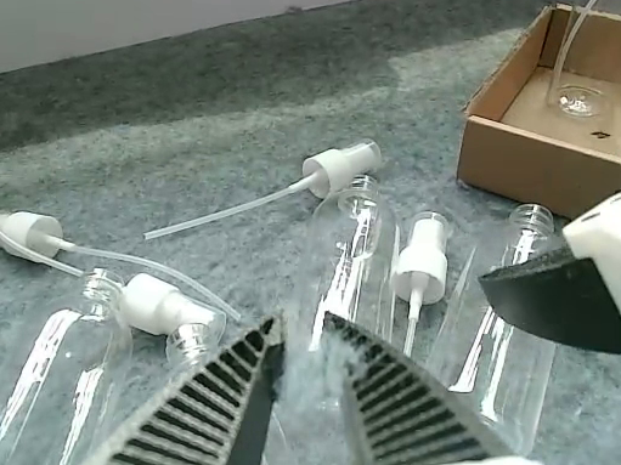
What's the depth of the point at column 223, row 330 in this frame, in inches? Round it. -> 9
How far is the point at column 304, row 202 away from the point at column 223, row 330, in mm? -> 90
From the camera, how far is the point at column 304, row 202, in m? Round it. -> 0.29
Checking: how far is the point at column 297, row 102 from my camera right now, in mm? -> 364
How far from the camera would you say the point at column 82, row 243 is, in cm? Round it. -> 28
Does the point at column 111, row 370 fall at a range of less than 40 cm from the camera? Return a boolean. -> True
